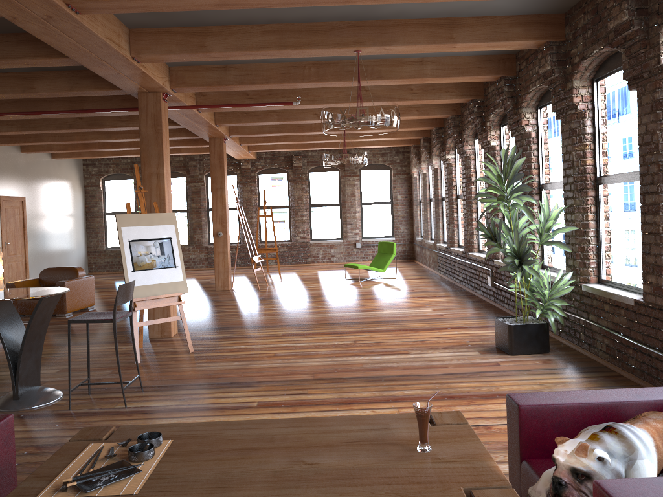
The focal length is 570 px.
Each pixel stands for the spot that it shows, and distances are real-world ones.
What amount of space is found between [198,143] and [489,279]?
741cm

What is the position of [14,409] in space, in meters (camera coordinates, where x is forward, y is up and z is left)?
(4.59, -1.51, 2.54)

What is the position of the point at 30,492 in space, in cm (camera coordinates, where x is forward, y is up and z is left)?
(202, -95, 106)

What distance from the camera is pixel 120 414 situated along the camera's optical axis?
4.43 metres

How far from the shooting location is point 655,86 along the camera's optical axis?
4300 millimetres

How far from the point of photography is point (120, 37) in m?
5.42

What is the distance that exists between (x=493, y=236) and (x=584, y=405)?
3416 mm

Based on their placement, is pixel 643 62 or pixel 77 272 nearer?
pixel 643 62

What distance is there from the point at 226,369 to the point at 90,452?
129 inches

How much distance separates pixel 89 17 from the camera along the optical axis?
4.71 metres

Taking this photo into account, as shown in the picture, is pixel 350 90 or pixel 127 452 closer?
pixel 127 452

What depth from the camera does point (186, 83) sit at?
7.15 meters

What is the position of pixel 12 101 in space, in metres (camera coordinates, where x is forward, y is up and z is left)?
(8.58, 1.80, 4.77)

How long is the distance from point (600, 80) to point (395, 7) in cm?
210

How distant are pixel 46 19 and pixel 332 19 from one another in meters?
2.56

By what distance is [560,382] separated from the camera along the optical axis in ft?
15.7

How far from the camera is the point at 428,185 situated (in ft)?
47.4

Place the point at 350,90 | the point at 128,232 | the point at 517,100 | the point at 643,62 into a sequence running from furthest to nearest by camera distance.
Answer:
the point at 350,90
the point at 517,100
the point at 128,232
the point at 643,62

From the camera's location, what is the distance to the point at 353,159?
9.83 m

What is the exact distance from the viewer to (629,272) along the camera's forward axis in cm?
511

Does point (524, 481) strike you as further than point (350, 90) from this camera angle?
No

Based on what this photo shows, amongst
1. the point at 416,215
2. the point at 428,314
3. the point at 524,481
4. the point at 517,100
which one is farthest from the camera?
the point at 416,215

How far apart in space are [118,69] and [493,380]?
4.81m
